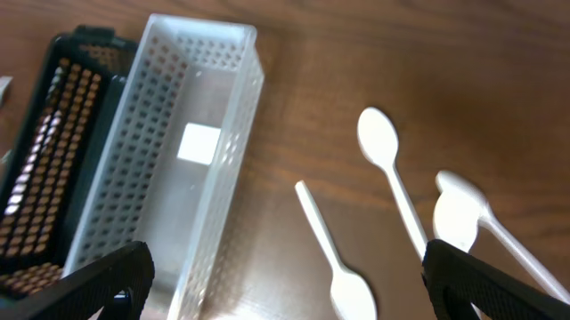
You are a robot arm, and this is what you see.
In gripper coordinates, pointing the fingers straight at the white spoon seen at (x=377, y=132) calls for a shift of 10.5 centimeters to the right and 3.6 centimeters down.
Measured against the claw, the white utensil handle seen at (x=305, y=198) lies right.
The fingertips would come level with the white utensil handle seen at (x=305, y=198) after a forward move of 21.0 centimeters.
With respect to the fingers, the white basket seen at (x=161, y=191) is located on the left.
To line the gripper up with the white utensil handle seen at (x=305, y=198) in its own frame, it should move 2.5 centimeters to the right and 10.7 centimeters down.
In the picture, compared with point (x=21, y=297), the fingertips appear higher.
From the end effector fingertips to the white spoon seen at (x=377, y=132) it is 26.1 centimeters.
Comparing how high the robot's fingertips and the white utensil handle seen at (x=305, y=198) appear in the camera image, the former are lower.
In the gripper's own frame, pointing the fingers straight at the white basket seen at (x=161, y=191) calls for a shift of 15.5 centimeters to the left and 11.8 centimeters down.
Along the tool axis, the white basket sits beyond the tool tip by 24.2 centimeters.
